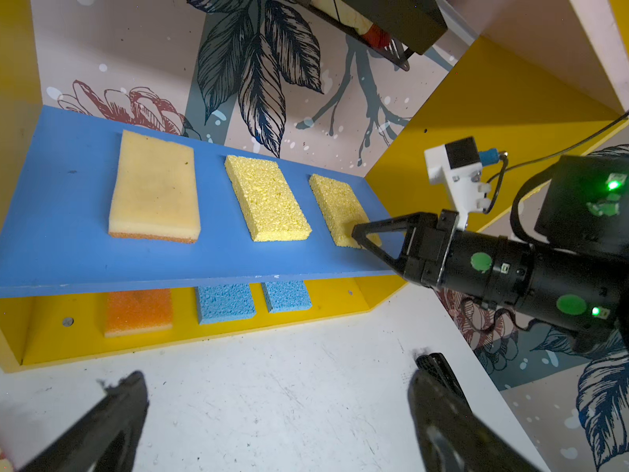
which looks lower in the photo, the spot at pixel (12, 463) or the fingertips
the spot at pixel (12, 463)

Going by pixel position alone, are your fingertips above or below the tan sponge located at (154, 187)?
below

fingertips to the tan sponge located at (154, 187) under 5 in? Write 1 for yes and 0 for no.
0

